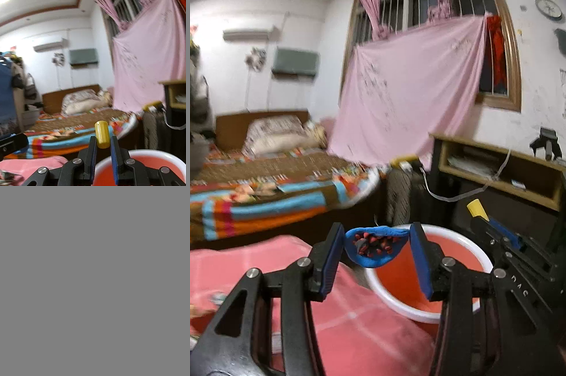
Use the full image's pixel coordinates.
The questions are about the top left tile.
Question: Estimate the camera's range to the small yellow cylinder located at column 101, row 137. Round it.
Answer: 0.12 m.

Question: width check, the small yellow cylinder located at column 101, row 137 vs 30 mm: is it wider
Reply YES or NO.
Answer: NO.

